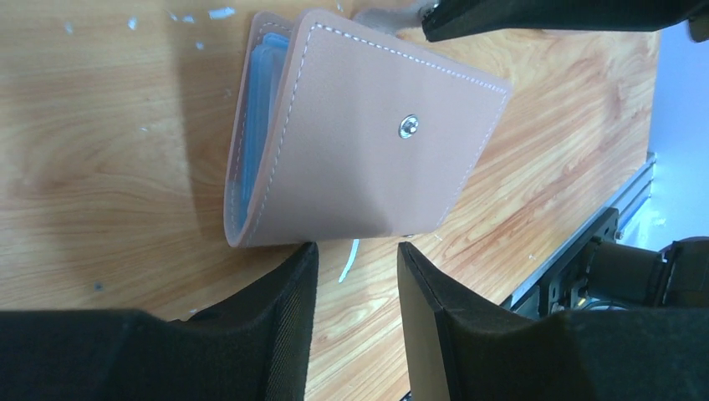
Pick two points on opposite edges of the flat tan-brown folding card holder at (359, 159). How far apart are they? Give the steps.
True size: about 10.3 cm
Edges: (232, 130), (500, 117)
Apparent size = sqrt((500 - 232)^2 + (130 - 117)^2) = 268 px
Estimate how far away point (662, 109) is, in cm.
53.7
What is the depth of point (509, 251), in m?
0.278
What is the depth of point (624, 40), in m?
0.376
